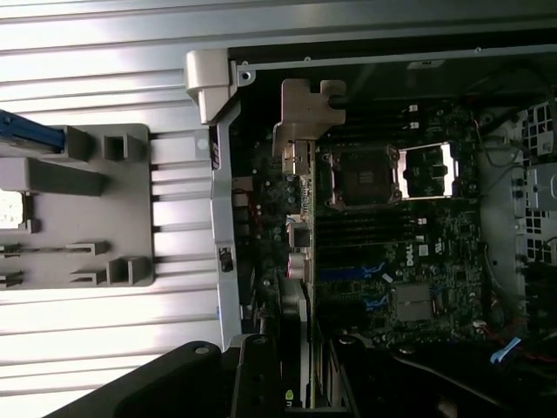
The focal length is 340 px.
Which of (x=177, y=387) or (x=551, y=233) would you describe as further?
(x=551, y=233)

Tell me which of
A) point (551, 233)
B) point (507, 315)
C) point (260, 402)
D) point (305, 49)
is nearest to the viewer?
point (260, 402)

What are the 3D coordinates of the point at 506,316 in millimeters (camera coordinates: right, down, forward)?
(288, 130, 427)

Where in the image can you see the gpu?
(300, 174)

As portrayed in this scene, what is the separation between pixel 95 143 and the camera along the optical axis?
0.433m

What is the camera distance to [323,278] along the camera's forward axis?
1.391 ft

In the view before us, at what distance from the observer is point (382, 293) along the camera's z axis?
0.426m

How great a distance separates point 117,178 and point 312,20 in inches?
12.65

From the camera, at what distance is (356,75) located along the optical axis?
0.321 m

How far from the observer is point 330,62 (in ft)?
0.894

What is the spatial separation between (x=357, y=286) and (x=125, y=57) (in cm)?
41.4

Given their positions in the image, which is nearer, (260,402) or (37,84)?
(260,402)

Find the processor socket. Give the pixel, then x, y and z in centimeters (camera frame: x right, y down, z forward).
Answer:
[361,174], at (10.3, -4.7, 42.0)

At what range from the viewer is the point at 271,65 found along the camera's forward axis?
271 mm

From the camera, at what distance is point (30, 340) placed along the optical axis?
1.457ft

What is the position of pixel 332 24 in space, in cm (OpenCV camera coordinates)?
(7.0, -24.1, 43.5)

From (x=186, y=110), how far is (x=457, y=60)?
1.009ft

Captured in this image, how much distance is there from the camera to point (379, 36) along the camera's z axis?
0.435 m

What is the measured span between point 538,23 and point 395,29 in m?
0.181
